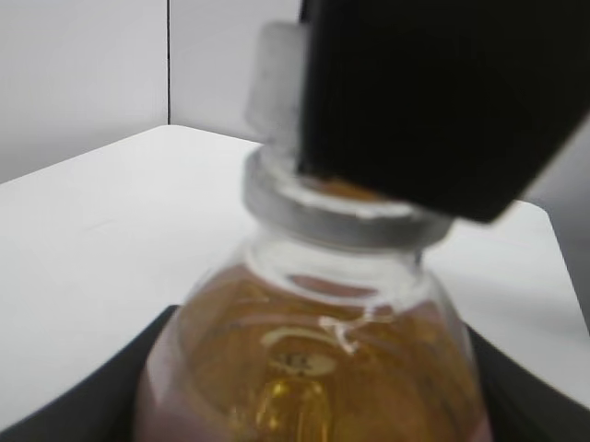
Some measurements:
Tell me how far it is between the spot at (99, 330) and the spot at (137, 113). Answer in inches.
Approximately 17.9 inches.
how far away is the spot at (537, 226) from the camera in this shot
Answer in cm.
The depth is 51.7 centimeters.
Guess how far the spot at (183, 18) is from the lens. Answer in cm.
About 65.4 centimeters from the camera.
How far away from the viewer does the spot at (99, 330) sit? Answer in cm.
Estimated at 28.7 centimeters.
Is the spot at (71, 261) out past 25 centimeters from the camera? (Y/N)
Y.
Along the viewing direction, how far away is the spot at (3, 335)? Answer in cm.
I'd say 27.1 centimeters.
